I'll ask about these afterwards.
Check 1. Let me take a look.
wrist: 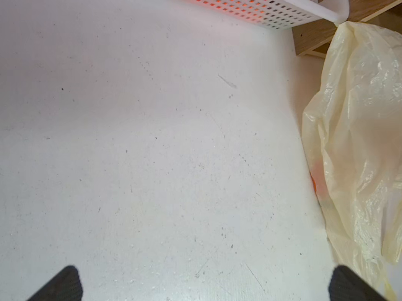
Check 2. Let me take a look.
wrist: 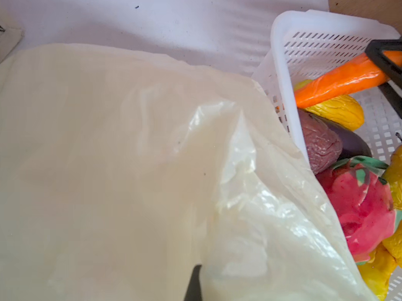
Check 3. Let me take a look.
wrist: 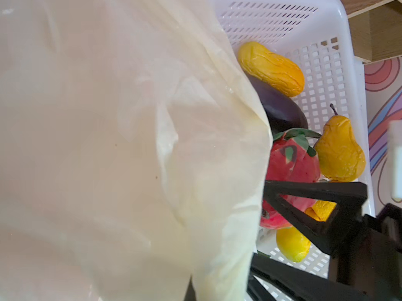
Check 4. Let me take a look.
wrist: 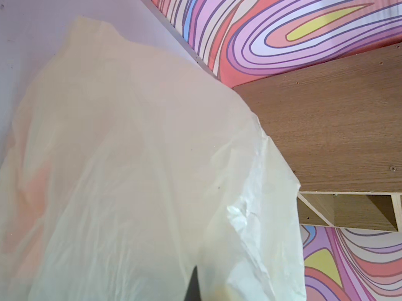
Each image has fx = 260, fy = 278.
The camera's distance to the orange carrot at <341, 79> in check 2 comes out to 29.2 centimeters.
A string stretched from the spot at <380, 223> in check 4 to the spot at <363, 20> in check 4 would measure 45.8 centimeters.
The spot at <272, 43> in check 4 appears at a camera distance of 52.5 centimeters.
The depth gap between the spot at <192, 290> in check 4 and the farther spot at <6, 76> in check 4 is 19.1 centimeters.
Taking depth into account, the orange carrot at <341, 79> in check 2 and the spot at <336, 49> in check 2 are 6.5 centimeters apart.
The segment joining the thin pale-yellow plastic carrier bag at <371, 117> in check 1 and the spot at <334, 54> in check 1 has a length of 9.7 centimeters.
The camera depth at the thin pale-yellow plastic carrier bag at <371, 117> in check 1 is 35.2 centimeters.
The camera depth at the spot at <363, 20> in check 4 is 44.5 centimeters.
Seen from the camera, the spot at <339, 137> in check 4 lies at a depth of 46.3 centimeters.
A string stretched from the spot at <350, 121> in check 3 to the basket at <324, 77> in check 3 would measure 7.3 centimeters.
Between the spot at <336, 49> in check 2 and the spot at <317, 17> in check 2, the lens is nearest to the spot at <317, 17> in check 2.
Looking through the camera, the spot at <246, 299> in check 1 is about 32.6 centimeters away.
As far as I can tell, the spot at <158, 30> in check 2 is 29.4 centimeters from the camera.
